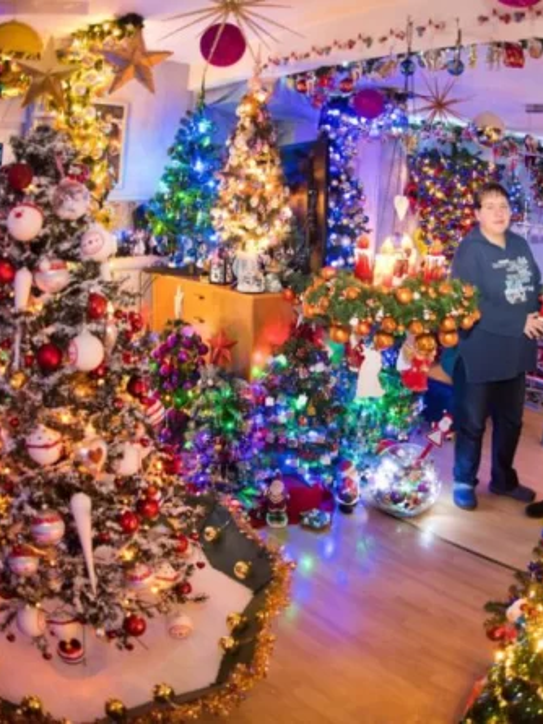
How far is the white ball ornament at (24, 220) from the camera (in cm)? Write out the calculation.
Opposite edges: (24, 204), (24, 242)
Real size ≈ 12.1 cm
Size in the image = 242 - 204 = 38 px
Focal length ≈ 860 px
Depth = focal length * real size / size in the image = 860 * 12.1 / 38 = 273.8 cm
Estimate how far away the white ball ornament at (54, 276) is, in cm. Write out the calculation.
Opposite edges: (34, 276), (70, 276)
Real size ≈ 11.8 cm
Size in the image = 70 - 34 = 36 px
Depth = focal length * real size / size in the image = 860 * 11.8 / 36 = 281.9 cm
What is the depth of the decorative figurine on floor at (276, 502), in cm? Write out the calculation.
Opposite edges: (276, 477), (276, 528)
Real size ≈ 26.7 cm
Size in the image = 528 - 477 = 51 px
Depth = focal length * real size / size in the image = 860 * 26.7 / 51 = 450.2 cm
